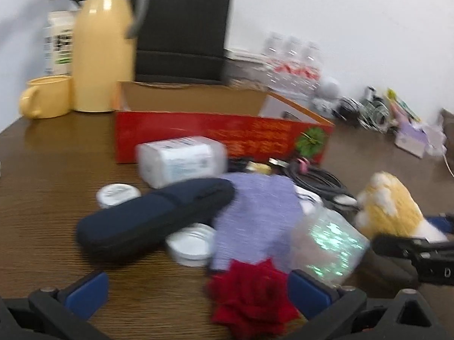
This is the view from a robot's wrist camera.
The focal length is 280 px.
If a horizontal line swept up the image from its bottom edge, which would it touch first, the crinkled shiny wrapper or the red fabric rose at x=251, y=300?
The red fabric rose.
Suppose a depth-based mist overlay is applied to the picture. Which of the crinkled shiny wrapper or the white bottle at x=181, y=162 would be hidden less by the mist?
The crinkled shiny wrapper.
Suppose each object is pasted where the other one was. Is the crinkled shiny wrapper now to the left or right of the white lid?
Left.
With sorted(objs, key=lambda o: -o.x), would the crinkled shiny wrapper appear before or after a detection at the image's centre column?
Before.
